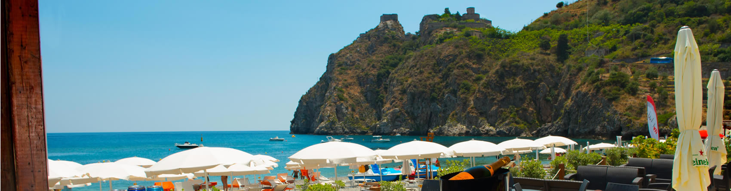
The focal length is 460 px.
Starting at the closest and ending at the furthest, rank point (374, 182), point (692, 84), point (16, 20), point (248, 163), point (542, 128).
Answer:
point (16, 20)
point (692, 84)
point (248, 163)
point (374, 182)
point (542, 128)

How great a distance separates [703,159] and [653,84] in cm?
6416

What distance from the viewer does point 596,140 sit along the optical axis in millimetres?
61844

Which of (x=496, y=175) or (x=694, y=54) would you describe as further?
(x=694, y=54)

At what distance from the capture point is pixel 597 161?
12195 millimetres

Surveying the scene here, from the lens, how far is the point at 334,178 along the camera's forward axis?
22.8 m

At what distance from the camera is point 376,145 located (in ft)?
235

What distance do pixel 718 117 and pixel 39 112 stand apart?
9.59 meters

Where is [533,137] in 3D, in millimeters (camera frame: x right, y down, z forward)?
(28687, 7089, 79188)

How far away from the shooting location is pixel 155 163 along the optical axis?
12.1m

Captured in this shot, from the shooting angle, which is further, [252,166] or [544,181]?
[252,166]

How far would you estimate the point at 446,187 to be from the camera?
198cm

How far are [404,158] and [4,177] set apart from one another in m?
11.8

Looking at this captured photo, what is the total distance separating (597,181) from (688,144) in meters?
2.85

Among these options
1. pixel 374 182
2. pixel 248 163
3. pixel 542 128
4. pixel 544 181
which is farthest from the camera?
pixel 542 128

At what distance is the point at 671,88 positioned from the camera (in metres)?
58.5

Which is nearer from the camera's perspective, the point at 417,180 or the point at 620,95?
the point at 417,180

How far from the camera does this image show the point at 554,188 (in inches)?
272

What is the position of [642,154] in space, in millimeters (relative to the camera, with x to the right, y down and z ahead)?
(7698, 1642, 12875)

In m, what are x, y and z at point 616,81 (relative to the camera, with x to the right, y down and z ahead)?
(35.08, -1.95, 64.81)

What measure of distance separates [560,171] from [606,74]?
2605 inches

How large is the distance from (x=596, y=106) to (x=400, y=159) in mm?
62744

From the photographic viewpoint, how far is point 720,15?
72000 mm
